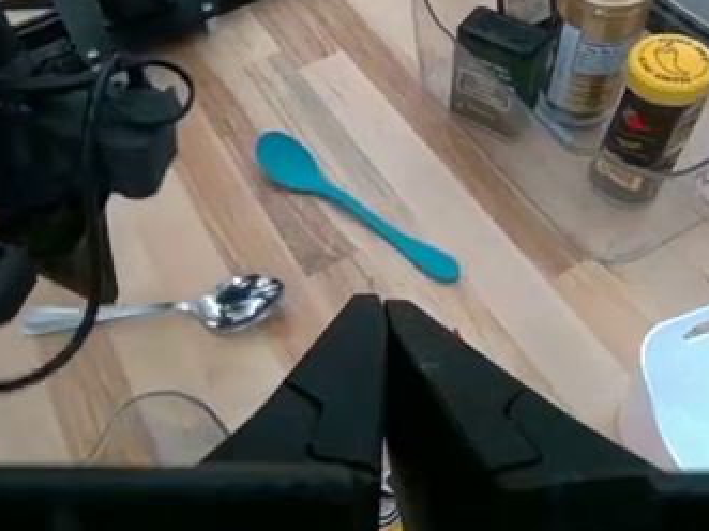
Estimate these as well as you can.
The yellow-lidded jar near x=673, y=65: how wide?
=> 47 mm
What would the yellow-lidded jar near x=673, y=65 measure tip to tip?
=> 114 mm
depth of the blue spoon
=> 517 mm
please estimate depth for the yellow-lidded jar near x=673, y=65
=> 397 mm
